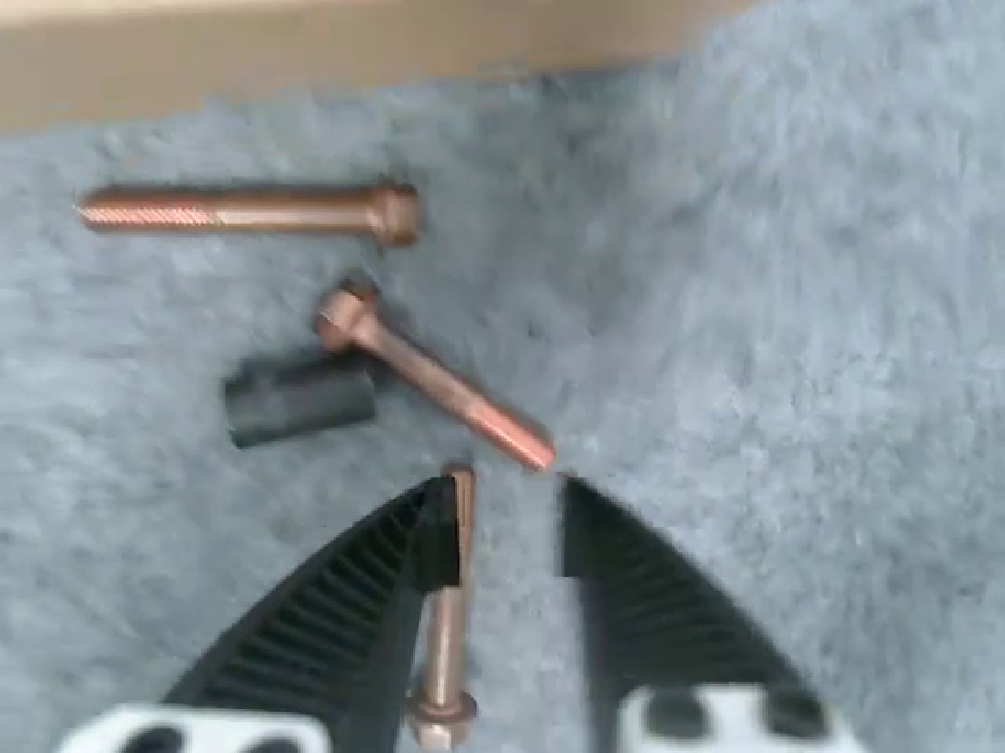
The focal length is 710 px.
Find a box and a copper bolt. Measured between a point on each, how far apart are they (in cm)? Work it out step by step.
Box: pixel (79, 58), depth ≈ 11.7 cm
Copper bolt: pixel (382, 212), depth ≈ 16.8 cm
Difference in the image plane ≈ 4.4 cm
Depth difference = 16.8 - 11.7 = 5.1 cm
Distance = √(difference in the image plane² + depth difference²) = √(4.4² + 5.1²) = 6.7 cm
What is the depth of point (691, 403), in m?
0.210
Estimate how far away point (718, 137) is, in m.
0.203
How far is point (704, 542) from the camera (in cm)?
21.7
